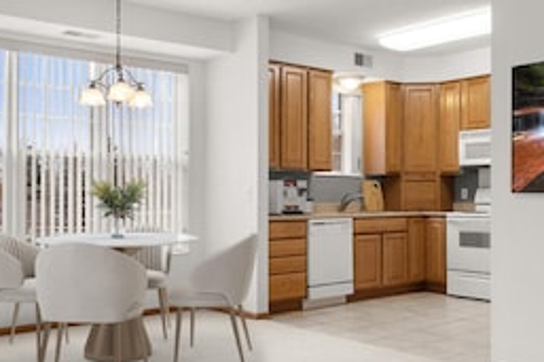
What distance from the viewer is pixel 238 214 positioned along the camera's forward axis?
6522mm

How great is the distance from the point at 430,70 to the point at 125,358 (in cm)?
536

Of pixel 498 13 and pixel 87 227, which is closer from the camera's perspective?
pixel 498 13

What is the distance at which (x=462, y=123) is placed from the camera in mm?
8000

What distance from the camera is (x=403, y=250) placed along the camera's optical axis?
7962 mm

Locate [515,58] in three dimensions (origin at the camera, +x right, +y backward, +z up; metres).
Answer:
(1.44, -4.32, 0.72)

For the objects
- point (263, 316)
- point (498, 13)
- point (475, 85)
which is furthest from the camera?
point (475, 85)

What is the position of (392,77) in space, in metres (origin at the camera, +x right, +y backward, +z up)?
(1.38, -8.29, 1.18)

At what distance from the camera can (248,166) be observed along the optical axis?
6.45 meters

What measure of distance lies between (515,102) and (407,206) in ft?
13.8

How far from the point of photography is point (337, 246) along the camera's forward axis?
7126mm

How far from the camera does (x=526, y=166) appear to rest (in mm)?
4223

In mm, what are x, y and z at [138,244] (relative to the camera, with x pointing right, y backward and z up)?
(-861, -4383, -413)

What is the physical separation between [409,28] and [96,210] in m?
3.50

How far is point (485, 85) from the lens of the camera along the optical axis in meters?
7.86

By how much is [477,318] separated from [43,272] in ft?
13.6

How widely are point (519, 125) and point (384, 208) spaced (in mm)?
4351

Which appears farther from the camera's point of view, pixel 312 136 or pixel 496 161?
pixel 312 136

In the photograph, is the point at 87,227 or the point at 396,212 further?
the point at 396,212

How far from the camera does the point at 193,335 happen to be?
5.30 m

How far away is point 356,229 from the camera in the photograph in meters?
7.38

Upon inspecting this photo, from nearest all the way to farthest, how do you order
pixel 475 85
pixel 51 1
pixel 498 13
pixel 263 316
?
pixel 498 13
pixel 51 1
pixel 263 316
pixel 475 85

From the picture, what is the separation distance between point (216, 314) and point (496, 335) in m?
2.88
